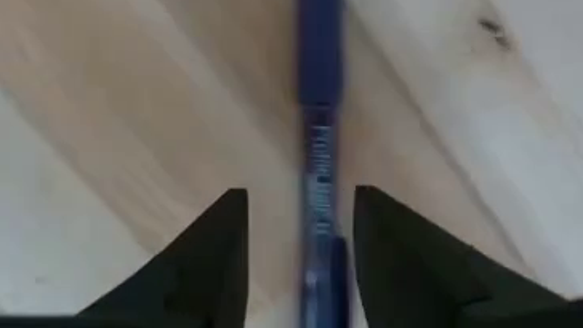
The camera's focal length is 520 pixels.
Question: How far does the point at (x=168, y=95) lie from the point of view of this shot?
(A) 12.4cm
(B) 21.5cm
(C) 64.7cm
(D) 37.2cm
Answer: A

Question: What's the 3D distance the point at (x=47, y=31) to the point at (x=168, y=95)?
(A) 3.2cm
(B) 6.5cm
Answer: A

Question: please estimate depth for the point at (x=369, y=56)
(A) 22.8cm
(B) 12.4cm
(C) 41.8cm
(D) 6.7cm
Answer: B

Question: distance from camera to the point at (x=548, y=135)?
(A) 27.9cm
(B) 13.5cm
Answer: B

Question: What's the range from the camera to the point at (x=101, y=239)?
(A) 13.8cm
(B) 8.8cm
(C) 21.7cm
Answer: A

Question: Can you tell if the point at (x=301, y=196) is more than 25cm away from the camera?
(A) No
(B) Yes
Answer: A

